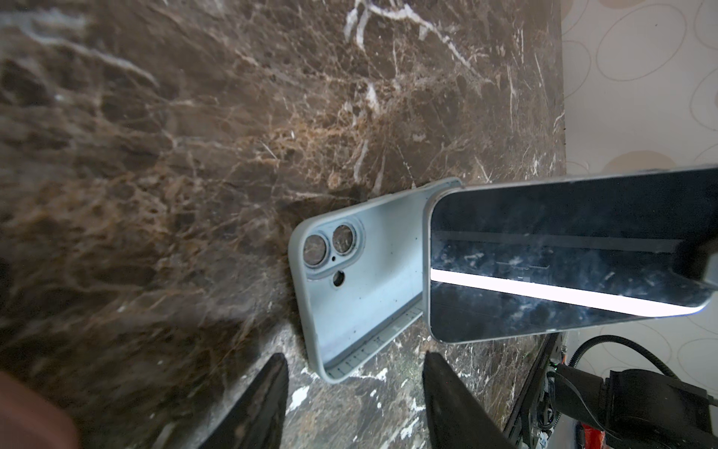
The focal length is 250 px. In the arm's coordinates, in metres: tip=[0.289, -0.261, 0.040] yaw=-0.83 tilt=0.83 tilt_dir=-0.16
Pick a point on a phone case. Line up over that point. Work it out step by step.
Phone case: at (357, 289)
Going straight down, the gripper lands at: (314, 345)
Offset right in the picture ≈ 0.028 m
Offset up in the picture ≈ 0.019 m
Picture right, in the arm's axes = (cos(yaw), sin(yaw)) = (cos(-0.83), sin(-0.83)) = (0.675, -0.738)
Picture up, in the arm's axes = (-sin(yaw), cos(yaw)) = (0.738, 0.675)
Move = offset right · picture right + offset up · picture up = 0.028 · (0.675, -0.738) + 0.019 · (0.738, 0.675) = (0.033, -0.008) m
Goal = tip + move = (0.289, -0.261) + (0.033, -0.008) = (0.322, -0.269) m
Distance to move = √(0.033² + (-0.008)²) = 0.034 m
Already lined up (within 0.02 m)? 0.034 ≥ 0.02, so no
